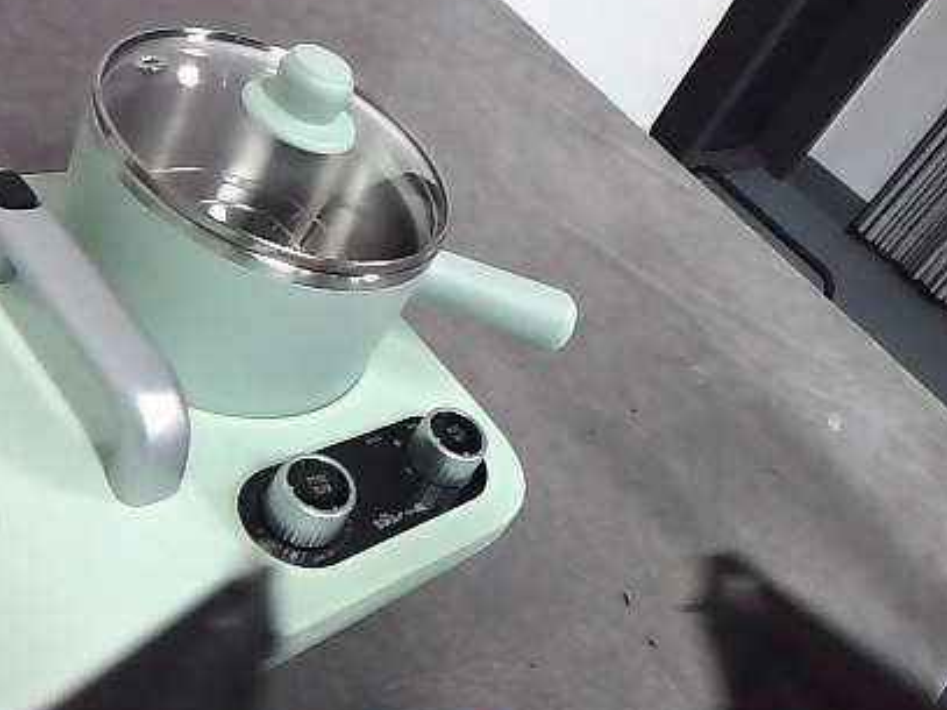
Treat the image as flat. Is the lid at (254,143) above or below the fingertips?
above
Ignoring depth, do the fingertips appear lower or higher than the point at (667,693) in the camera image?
higher
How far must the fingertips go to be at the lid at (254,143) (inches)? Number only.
13.5
